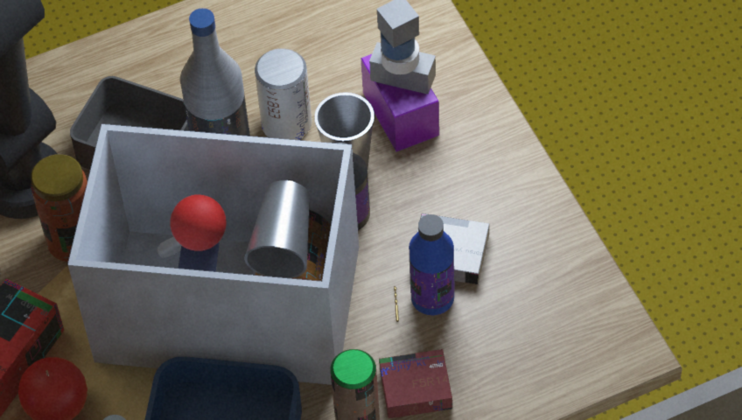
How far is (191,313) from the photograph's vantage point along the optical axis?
263.4 centimetres

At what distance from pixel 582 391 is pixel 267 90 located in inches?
21.59

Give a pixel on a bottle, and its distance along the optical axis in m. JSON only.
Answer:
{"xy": [431, 267], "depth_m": 2.691}

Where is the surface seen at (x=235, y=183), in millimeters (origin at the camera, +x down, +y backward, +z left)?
(-32, -2743, 164)

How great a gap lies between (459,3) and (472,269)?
1.54m

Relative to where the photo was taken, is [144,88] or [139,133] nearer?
[139,133]

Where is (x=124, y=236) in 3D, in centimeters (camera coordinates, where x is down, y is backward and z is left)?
(3.3, -283.6, 30.9)

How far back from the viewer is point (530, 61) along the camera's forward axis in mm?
4166

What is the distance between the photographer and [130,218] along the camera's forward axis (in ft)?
9.31

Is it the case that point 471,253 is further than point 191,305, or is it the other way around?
point 471,253

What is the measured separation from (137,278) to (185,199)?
0.14 metres

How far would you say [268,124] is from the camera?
2.91m

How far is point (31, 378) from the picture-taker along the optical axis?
2.67 m

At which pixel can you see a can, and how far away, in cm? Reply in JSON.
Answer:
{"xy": [283, 94], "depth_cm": 284.6}

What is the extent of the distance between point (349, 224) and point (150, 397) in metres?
0.31

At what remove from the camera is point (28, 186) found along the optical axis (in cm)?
286.4

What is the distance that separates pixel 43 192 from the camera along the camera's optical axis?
2.72 m

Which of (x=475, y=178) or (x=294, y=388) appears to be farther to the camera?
(x=475, y=178)

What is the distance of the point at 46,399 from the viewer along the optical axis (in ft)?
8.72
